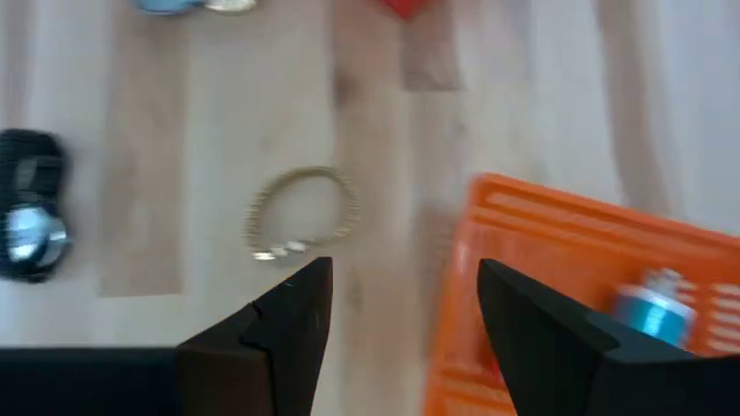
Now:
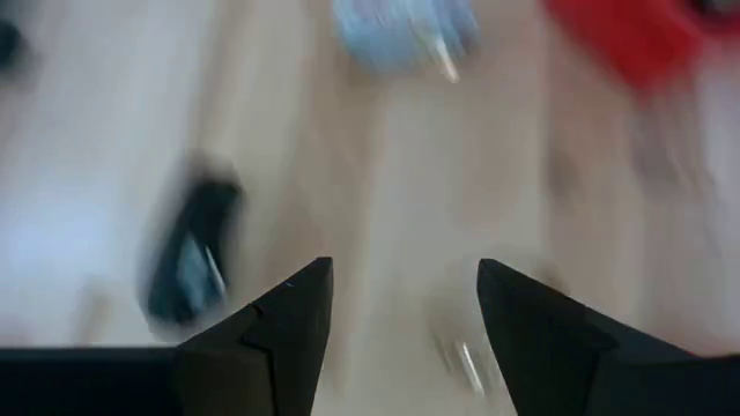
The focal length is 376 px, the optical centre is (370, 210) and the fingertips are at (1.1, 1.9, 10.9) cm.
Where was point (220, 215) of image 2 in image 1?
[52, 173]
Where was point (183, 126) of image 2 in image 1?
out of view
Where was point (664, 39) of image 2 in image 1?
out of view
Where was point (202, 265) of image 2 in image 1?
[38, 223]
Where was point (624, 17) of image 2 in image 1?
out of view
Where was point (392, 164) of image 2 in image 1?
[202, 105]
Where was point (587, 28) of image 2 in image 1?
out of view
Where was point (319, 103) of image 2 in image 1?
[127, 60]
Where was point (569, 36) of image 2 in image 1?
out of view
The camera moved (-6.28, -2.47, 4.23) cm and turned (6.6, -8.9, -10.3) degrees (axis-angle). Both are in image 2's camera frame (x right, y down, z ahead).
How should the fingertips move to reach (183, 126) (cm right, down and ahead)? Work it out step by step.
Same point in image 1: out of view, so can't triangulate
Depth ≈ 20.2 cm
Right of the camera ≈ -10.2 cm
Down from the camera ≈ -4.5 cm
From the fingertips = (right, down, depth) − fingertips = (-10.2, -4.5, 20.2) − (1.1, 1.9, 10.9) = (-11.3, -6.4, 9.3) cm
Between the fingers? no
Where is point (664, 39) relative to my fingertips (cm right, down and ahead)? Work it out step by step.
Same point in image 1: out of view, so can't triangulate
Depth ≈ 16.9 cm
Right of the camera = (x − centre x) × depth ÷ focal length = (664 − 370) × 16.9 ÷ 376 = 13.2 cm
Down from the camera = (y − centre y) × depth ÷ focal length = (39 − 210) × 16.9 ÷ 376 = -7.7 cm
From the fingertips = (right, down, depth) − fingertips = (13.2, -7.7, 16.9) − (1.1, 1.9, 10.9) = (12.1, -9.6, 6.0) cm
Between the fingers? no
